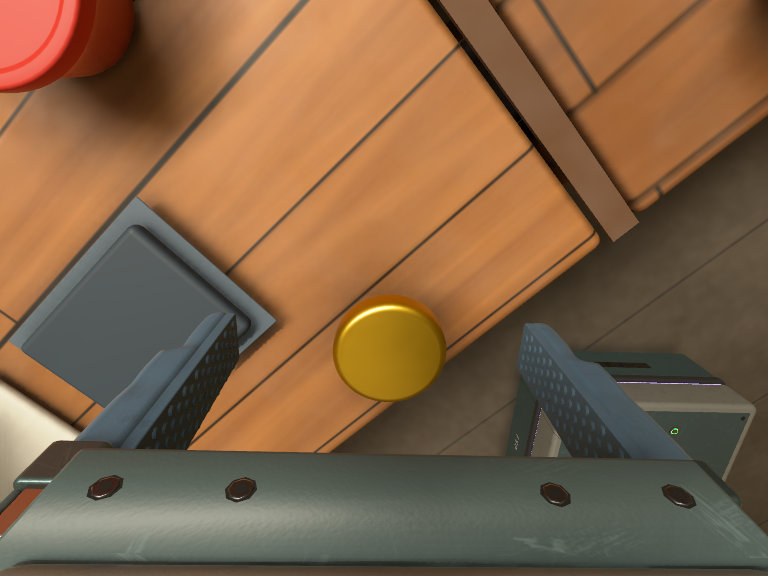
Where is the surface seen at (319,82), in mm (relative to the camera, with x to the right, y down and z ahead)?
(-30, -97, 195)

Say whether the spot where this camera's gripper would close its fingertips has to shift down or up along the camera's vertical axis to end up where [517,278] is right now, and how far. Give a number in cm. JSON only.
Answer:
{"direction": "up", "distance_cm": 2.6}

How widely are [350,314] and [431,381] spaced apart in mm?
53

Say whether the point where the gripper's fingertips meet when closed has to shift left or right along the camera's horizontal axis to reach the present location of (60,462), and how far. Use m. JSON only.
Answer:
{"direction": "left", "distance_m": 0.061}

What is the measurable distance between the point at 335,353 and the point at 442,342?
0.170 feet

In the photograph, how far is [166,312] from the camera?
0.212 metres

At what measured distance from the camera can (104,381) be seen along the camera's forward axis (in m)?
0.226

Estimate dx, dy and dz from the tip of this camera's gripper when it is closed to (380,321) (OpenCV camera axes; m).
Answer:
(-0.001, -0.005, 0.030)

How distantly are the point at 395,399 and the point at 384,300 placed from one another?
53mm

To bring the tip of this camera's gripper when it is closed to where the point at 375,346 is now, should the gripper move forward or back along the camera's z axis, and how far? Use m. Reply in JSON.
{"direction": "forward", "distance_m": 0.035}

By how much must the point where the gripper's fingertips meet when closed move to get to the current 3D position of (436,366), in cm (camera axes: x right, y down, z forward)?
(2.7, 1.8, 4.0)

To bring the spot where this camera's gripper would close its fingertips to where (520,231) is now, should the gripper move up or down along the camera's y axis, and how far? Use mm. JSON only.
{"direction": "up", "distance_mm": 51}

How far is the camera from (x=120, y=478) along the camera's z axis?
66 millimetres

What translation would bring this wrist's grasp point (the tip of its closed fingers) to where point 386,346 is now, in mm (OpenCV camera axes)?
(2, 7, 35)

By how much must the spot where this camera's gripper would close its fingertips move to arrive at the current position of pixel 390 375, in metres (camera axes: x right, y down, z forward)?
(0.004, 0.022, 0.041)

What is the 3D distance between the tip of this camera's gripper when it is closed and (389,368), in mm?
44

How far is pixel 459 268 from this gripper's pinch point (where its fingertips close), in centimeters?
8.7

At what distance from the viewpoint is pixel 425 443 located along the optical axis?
123.3 cm

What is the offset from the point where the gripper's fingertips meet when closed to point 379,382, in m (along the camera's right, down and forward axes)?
(-0.001, 0.026, 0.042)

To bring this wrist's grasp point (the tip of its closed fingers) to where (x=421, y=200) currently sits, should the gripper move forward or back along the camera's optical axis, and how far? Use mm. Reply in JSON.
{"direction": "forward", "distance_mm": 54}
